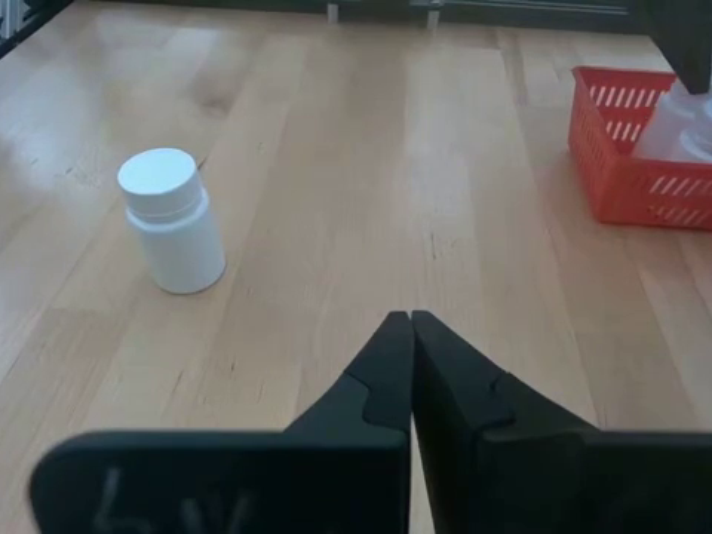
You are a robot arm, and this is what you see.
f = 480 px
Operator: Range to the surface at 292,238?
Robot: 30.0 cm
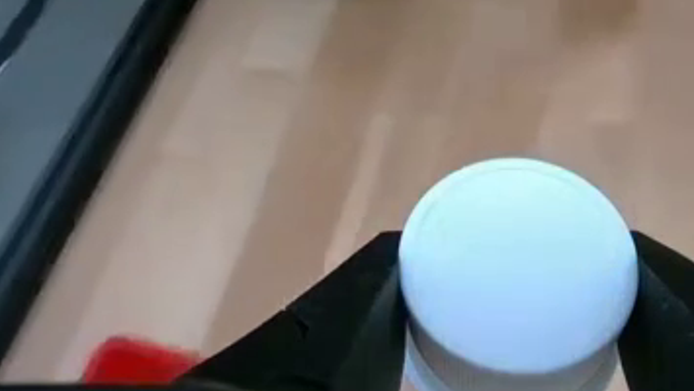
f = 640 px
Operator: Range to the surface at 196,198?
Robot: 35.8 cm
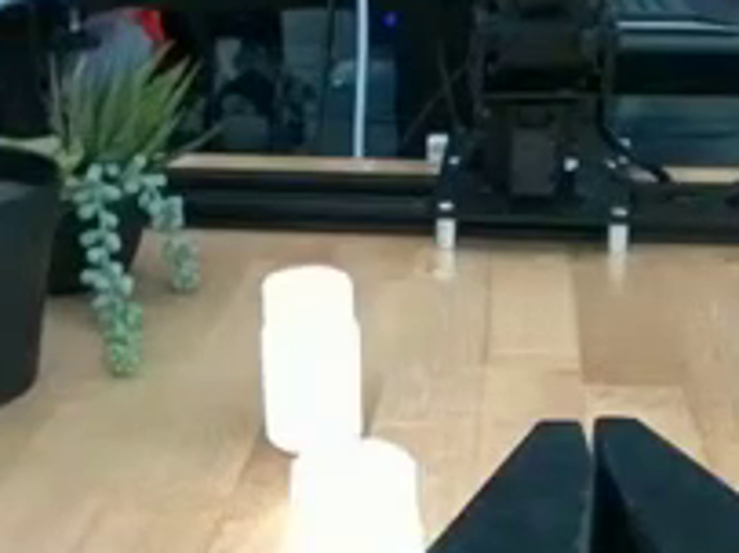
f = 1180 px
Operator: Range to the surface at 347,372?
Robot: 47.7 cm
